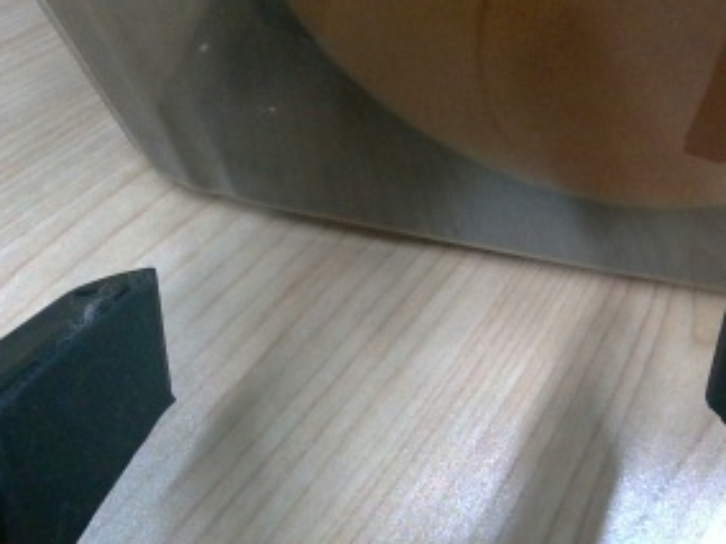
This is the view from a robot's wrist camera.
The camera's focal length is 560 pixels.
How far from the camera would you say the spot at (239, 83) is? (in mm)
97 mm
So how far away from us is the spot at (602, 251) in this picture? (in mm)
119 mm
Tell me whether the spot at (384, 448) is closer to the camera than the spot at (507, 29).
no
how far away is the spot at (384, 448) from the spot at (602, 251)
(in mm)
63 mm
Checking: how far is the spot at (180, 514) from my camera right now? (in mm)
103 mm
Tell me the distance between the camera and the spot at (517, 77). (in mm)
83 mm
